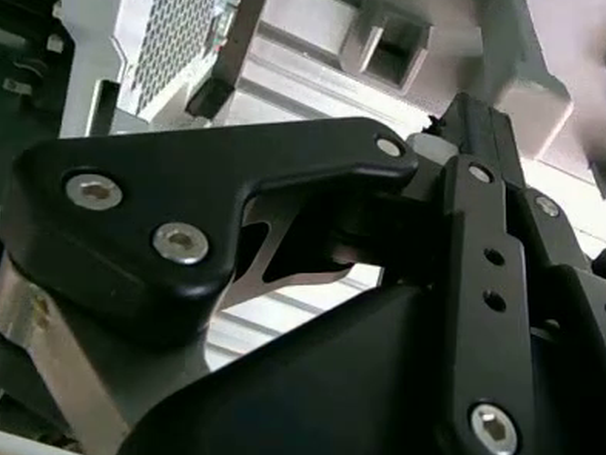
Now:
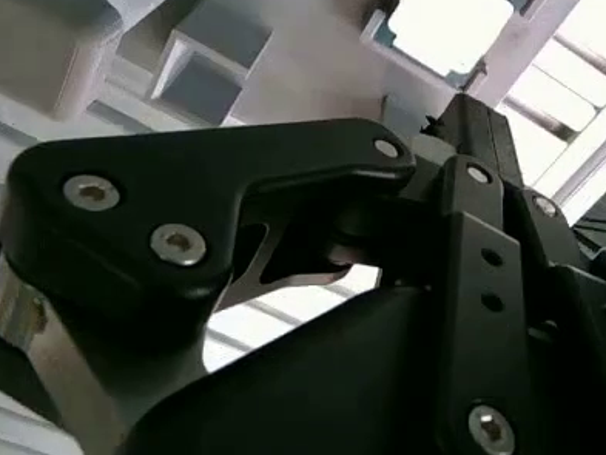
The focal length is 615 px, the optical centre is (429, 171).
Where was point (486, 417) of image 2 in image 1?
on the gripper
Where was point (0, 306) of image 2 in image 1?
on the gripper
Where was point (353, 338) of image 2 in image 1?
on the gripper
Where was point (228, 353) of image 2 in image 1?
hidden
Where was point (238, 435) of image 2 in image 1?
on the gripper
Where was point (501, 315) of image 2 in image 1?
on the gripper
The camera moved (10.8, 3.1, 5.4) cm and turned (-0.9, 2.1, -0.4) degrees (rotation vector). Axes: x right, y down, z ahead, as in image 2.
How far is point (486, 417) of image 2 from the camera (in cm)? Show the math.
Match in image 1: it moves with the camera, so can't triangulate
Estimated depth ≈ 6.5 cm
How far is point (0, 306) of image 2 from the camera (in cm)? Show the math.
Match in image 1: it moves with the camera, so can't triangulate
Estimated depth ≈ 7.9 cm
